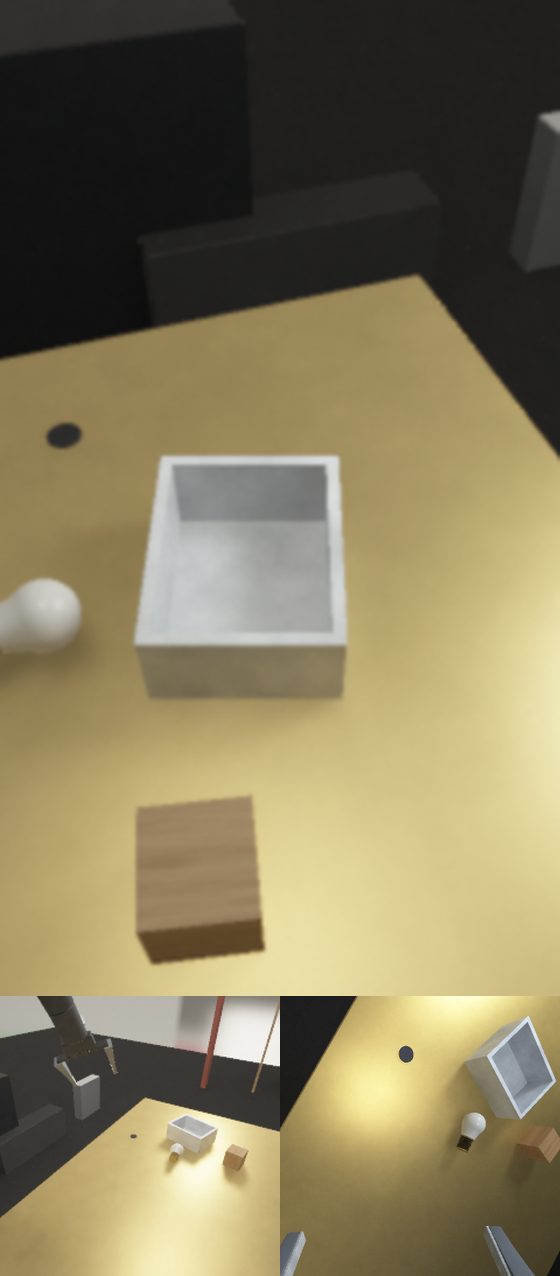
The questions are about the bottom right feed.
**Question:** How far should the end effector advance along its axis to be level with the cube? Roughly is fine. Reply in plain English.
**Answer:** The gripper's remaining advance to be level with the cube is 31 cm.

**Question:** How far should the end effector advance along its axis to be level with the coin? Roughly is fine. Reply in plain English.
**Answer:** The gripper's remaining advance to be level with the coin is 32 cm.

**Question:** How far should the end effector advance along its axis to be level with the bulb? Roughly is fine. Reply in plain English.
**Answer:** The gripper's remaining advance to be level with the bulb is 29 cm.

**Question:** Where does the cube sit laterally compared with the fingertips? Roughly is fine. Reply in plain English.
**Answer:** Measured sideways from the fingers, the position of the cube is 29 cm to the right.

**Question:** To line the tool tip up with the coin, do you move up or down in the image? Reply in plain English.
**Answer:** Pointing the TCP at the coin means moving it in the image up.

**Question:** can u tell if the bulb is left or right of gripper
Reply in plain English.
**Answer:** With respect to the fingers, the bulb is located on the right.

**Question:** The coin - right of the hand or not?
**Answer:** Yes.

